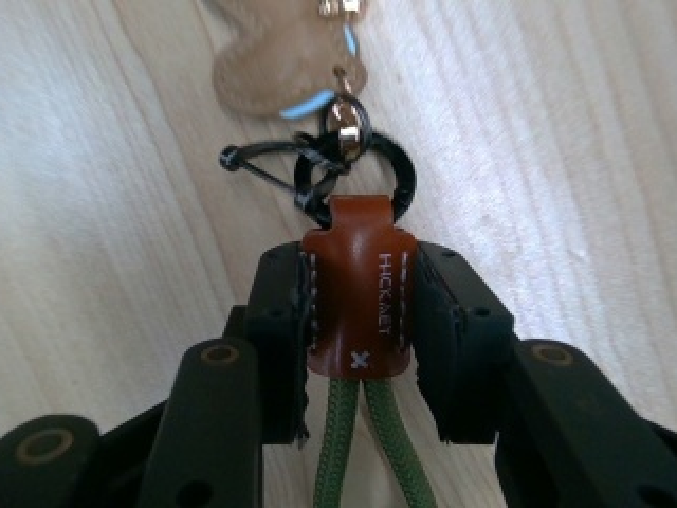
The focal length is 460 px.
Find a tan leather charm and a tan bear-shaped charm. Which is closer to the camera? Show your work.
Tan leather charm: at (360, 252), depth ≈ 8.3 cm
Tan bear-shaped charm: at (273, 68), depth ≈ 11.2 cm
Comparison: 8.3 < 11.2
Closer: tan leather charm
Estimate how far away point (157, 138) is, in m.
0.117
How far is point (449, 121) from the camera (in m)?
0.112
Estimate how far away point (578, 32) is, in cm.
10.7
